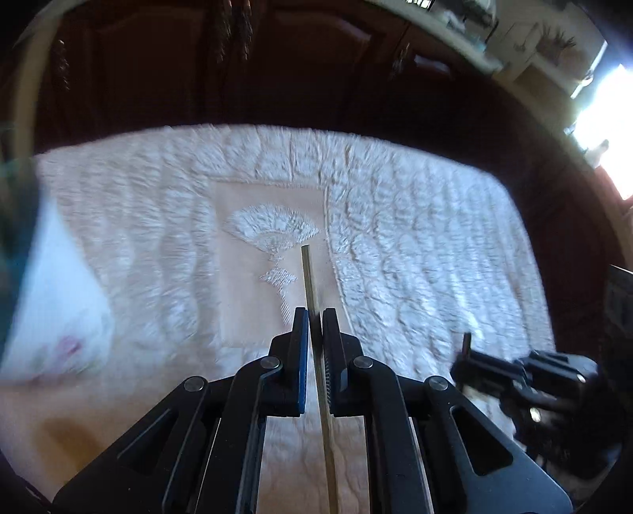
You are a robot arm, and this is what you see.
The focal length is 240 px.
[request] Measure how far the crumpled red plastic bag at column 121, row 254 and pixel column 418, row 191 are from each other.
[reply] There isn't a crumpled red plastic bag in this view.
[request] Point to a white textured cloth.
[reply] column 415, row 222
